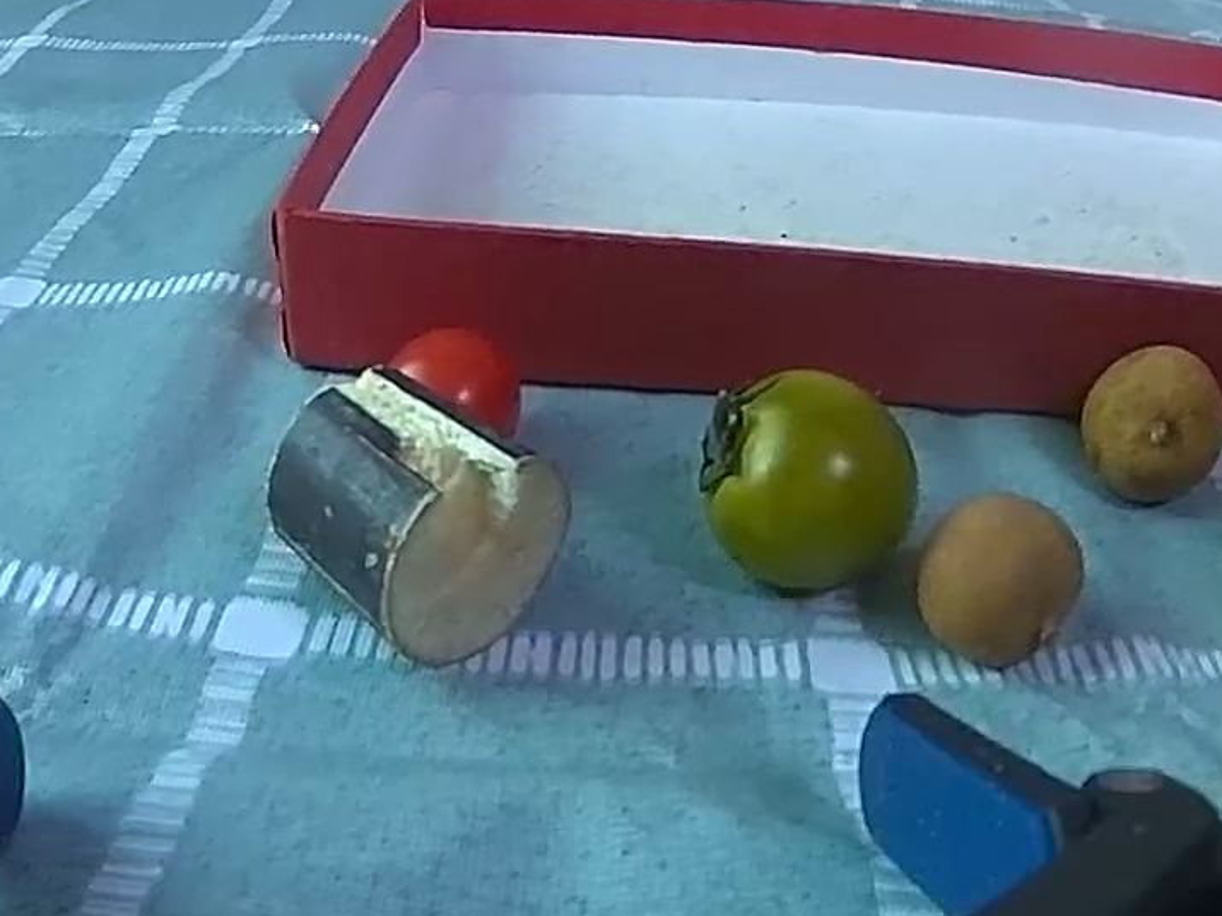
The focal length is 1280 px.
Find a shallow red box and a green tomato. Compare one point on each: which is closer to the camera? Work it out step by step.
Shallow red box: pixel (653, 188), depth ≈ 33.2 cm
Green tomato: pixel (805, 474), depth ≈ 18.7 cm
Compare the depths: 18.7 < 33.2
Closer: green tomato
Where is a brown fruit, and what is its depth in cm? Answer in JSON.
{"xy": [995, 575], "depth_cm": 17.3}
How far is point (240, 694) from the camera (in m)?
0.177
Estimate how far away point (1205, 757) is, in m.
0.158
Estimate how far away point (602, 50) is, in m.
0.394
